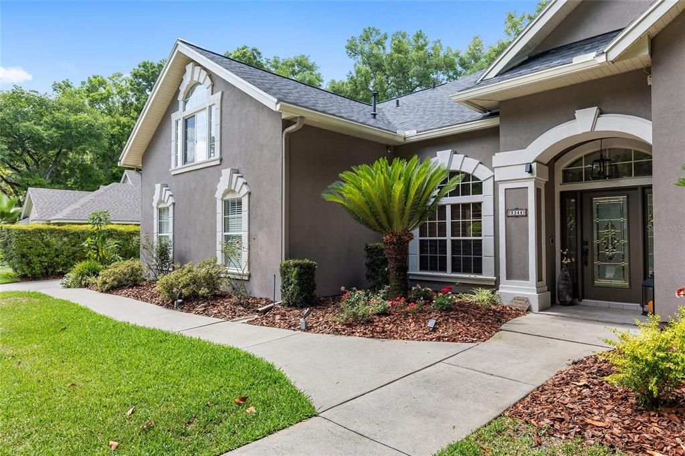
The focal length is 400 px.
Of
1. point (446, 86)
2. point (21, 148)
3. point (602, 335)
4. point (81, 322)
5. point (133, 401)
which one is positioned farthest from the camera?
point (21, 148)

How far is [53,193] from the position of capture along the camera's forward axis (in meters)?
22.1

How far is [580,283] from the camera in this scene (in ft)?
27.5

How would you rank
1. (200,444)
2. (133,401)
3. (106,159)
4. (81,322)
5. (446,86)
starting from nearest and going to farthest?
(200,444), (133,401), (81,322), (446,86), (106,159)

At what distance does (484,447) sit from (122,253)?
1709cm

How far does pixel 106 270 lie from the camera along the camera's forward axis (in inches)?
462

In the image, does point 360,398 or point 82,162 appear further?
point 82,162

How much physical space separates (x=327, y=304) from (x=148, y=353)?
12.5 feet

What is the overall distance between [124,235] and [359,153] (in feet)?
39.0

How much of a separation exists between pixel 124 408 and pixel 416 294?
17.6 feet

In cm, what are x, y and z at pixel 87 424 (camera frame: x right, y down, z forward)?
(-206, 160, 323)

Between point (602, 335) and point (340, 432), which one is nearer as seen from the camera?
point (340, 432)

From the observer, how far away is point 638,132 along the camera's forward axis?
21.4 ft

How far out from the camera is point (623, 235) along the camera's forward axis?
25.8 ft

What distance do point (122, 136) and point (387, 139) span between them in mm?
30048

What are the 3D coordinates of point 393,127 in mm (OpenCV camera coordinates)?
(1402, -2794, 11055)

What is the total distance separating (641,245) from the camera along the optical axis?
7.60 meters

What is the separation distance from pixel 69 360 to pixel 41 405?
1384mm

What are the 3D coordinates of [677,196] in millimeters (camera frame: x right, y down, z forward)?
(4695, -435, 5574)

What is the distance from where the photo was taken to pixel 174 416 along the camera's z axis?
10.9 ft

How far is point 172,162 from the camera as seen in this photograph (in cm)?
1209

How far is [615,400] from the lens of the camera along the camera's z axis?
3.46 meters

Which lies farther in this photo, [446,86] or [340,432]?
[446,86]
